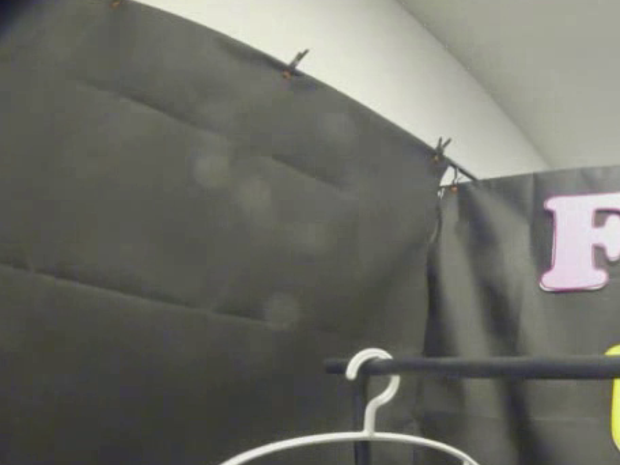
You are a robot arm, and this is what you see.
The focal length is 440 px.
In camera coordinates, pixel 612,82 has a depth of 2221 mm.
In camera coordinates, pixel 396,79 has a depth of 2196 mm.
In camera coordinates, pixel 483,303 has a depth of 1040 mm.
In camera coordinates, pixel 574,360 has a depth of 234 mm.
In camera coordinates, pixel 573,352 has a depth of 791 mm.
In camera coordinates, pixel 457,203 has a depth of 1300 mm.
